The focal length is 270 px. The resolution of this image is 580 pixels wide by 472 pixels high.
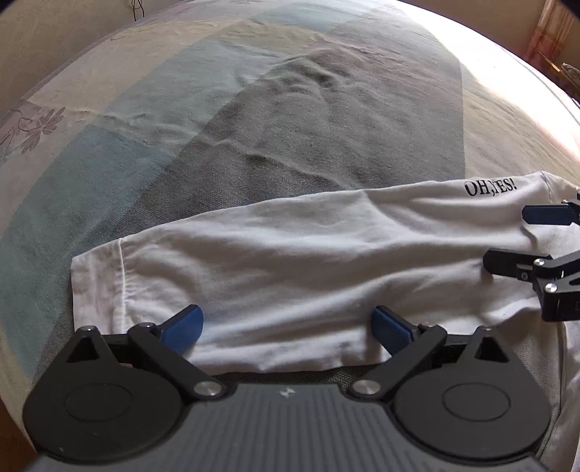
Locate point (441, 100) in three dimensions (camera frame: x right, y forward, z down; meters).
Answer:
(0.198, 0.271, -0.186)

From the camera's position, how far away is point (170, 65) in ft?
0.98

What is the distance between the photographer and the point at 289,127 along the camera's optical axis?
227 millimetres

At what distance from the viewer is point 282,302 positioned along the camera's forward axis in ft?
0.51

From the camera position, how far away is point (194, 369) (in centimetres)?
7.0

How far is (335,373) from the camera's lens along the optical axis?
0.13 metres

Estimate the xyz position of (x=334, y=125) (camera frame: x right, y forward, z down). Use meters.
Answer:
(0.043, 0.230, -0.110)

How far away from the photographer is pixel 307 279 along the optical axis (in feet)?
0.52

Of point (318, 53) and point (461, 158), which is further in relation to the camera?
point (318, 53)

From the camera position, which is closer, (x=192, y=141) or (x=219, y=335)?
(x=219, y=335)

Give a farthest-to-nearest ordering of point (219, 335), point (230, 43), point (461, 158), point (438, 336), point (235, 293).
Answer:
point (230, 43) → point (461, 158) → point (235, 293) → point (219, 335) → point (438, 336)

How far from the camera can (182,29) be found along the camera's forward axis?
1.266 ft

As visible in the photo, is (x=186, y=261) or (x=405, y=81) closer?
(x=186, y=261)

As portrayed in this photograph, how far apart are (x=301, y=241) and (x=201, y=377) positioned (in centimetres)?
11.3

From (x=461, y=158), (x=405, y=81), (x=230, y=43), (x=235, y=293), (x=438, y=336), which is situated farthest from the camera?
(x=230, y=43)

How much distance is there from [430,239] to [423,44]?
49.4 centimetres

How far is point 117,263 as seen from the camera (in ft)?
0.55

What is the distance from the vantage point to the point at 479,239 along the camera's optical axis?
172mm

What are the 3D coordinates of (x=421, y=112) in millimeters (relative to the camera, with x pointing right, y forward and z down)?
(152, 253, -151)

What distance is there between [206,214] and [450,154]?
0.757 feet

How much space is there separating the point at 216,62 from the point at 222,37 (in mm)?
114

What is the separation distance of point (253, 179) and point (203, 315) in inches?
4.19

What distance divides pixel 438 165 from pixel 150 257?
249mm
